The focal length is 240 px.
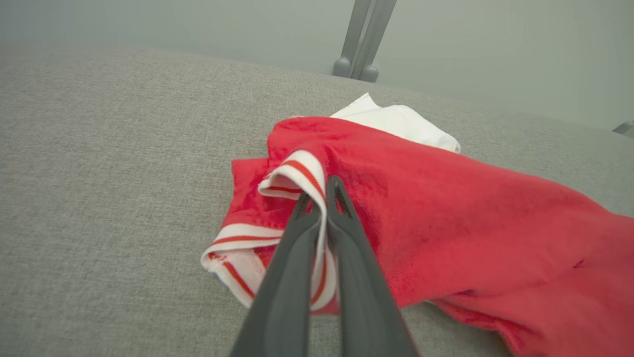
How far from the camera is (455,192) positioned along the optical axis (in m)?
0.12

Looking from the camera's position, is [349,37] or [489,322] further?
[349,37]

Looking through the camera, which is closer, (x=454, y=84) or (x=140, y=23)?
(x=140, y=23)

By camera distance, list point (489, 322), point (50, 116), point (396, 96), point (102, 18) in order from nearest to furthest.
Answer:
1. point (489, 322)
2. point (50, 116)
3. point (396, 96)
4. point (102, 18)

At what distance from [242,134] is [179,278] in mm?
112

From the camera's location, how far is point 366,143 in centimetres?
13.4

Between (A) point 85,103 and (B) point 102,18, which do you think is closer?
(A) point 85,103

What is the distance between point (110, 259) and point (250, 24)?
52.5cm

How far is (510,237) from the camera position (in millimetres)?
122

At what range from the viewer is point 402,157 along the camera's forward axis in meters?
0.13

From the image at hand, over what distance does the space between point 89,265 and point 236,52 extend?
54.3 cm

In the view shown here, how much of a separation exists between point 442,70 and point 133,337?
0.70m

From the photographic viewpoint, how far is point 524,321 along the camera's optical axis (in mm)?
110

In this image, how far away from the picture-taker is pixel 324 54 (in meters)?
0.56

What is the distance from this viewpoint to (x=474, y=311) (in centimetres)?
11.6

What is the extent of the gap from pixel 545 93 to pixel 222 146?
0.86 metres

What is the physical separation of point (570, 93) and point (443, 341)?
2.874 feet

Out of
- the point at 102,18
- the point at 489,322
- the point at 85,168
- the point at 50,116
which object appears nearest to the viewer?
the point at 489,322

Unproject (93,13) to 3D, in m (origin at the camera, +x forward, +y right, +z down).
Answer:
(0.481, -0.472, -0.331)

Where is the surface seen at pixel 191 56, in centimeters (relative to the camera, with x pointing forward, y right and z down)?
(26.3, -13.8, -12.5)

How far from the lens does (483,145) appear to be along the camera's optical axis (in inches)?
9.81

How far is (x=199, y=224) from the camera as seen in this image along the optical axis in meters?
0.15

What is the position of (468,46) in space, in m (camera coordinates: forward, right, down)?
(0.537, 0.346, -0.278)
